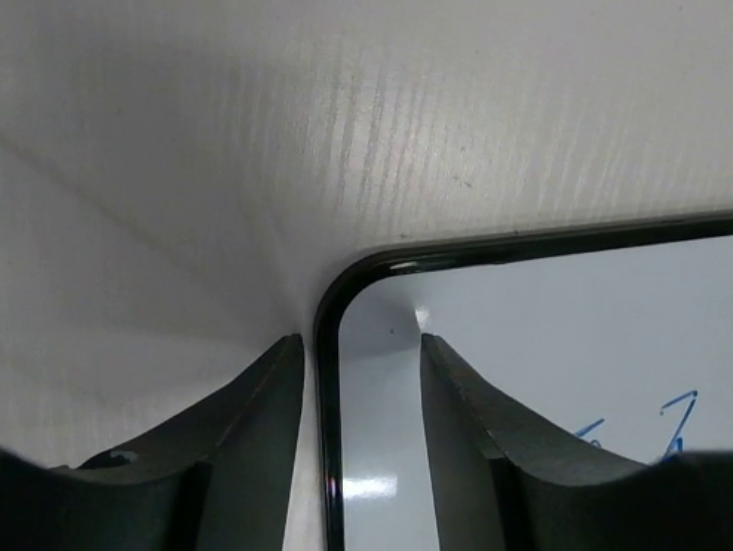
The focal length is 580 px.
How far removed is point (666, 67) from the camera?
0.502 feet

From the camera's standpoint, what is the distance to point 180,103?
127 mm

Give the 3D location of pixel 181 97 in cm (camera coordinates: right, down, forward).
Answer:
(-4.0, -3.9, 12.6)

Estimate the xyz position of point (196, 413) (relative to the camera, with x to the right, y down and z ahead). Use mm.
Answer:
(-27, 22, 93)

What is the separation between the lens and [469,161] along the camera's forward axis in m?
0.15

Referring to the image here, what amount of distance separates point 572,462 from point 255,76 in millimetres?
101

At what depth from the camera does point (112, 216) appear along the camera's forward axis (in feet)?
0.43

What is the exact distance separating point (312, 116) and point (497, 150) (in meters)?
0.05

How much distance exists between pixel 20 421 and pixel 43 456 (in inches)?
0.47

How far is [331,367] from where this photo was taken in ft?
0.52

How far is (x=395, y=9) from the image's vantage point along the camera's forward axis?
13.1 cm

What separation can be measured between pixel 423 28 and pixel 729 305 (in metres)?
0.14

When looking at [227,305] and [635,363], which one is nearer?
[227,305]

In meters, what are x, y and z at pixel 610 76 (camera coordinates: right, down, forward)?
(0.063, -0.051, 0.150)

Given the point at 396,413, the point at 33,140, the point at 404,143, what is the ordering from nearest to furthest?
the point at 33,140 → the point at 404,143 → the point at 396,413

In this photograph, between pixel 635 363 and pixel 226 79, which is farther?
pixel 635 363

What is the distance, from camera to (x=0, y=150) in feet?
0.40

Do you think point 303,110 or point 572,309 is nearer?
point 303,110

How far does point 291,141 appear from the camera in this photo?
13.5cm

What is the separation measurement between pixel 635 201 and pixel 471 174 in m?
0.05

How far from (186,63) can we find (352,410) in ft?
0.33

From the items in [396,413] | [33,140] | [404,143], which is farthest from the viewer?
[396,413]

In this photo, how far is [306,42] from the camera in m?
0.13
